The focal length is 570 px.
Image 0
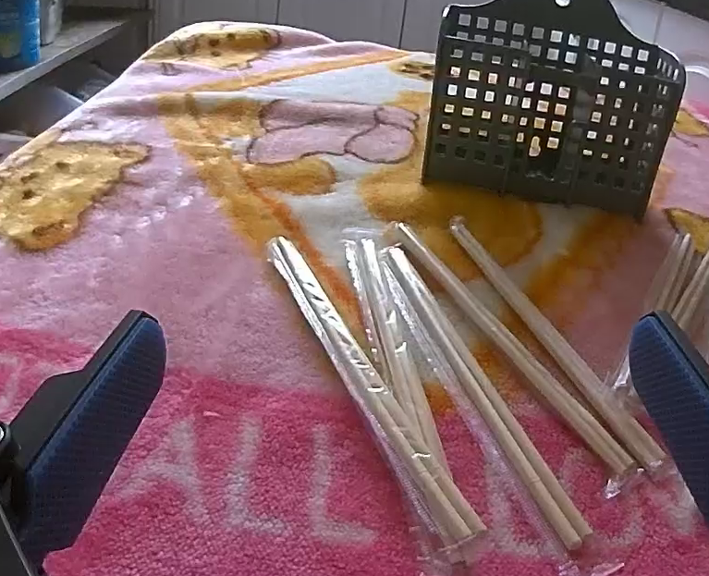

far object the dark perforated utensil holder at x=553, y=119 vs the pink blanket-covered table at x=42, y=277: the dark perforated utensil holder
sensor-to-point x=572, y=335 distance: 270 mm
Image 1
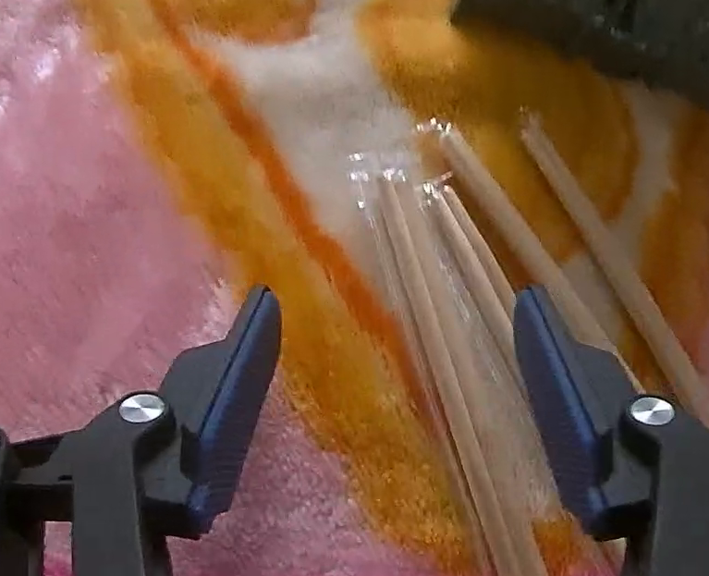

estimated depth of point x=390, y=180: 169 mm
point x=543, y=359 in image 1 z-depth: 98 mm
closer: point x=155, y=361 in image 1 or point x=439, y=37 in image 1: point x=155, y=361 in image 1
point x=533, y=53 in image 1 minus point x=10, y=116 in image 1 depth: 78 mm
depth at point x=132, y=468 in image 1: 70 mm
